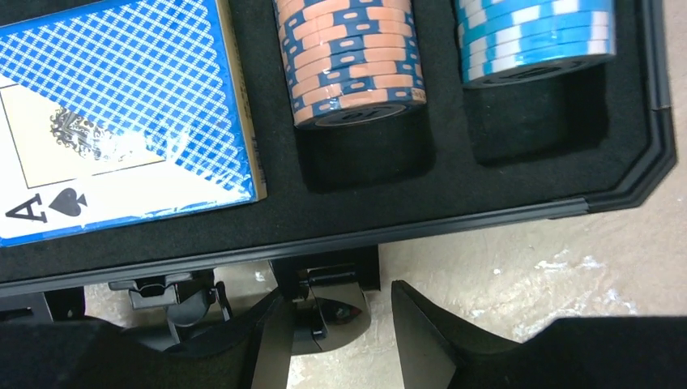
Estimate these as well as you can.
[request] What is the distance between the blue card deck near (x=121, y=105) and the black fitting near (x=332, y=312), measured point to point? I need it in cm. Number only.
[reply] 9.9
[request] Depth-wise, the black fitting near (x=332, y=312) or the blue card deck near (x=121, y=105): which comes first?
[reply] blue card deck
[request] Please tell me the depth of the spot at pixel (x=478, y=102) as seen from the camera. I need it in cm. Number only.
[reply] 12.3
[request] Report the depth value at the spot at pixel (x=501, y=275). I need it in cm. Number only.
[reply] 16.0
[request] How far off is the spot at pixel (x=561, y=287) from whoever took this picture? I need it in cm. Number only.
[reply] 15.8
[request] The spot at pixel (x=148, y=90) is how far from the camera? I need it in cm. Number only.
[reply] 10.1
